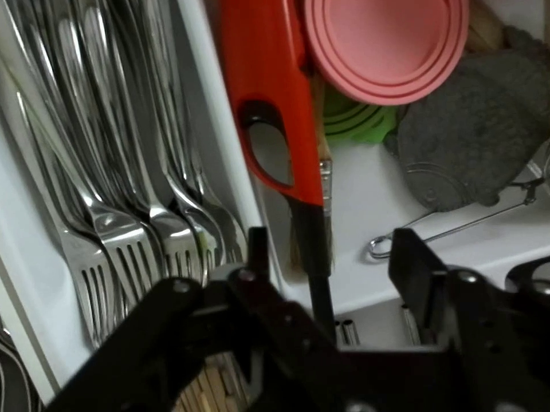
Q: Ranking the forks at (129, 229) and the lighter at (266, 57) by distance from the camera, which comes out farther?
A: the forks
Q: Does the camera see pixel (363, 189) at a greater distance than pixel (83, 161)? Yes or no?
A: yes
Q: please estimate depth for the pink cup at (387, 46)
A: 0.219 metres
